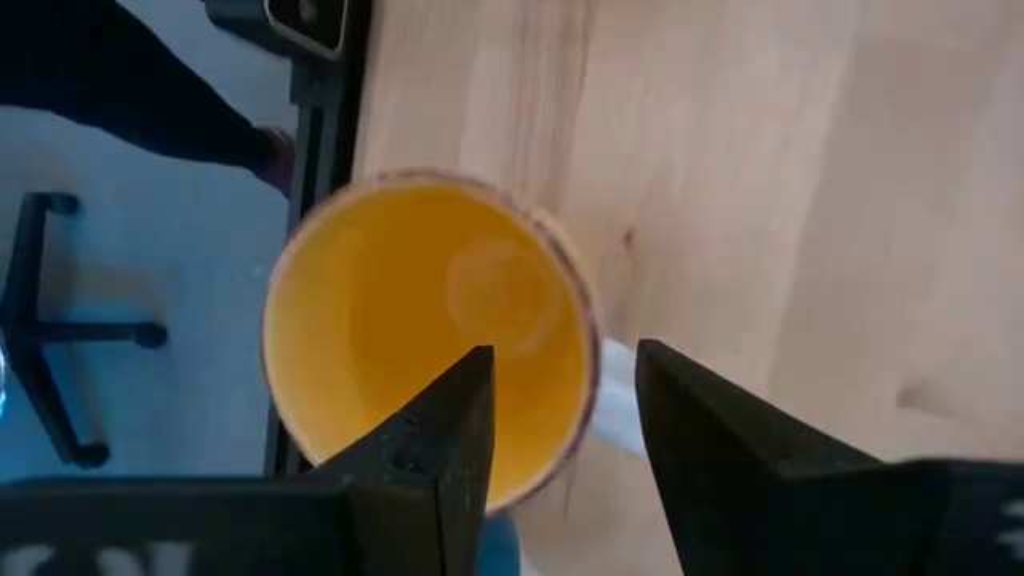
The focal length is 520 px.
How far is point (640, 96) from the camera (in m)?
0.21
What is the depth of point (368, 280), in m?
0.15
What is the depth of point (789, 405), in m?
0.21
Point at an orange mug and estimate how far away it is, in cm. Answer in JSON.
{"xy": [410, 237], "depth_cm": 14.4}
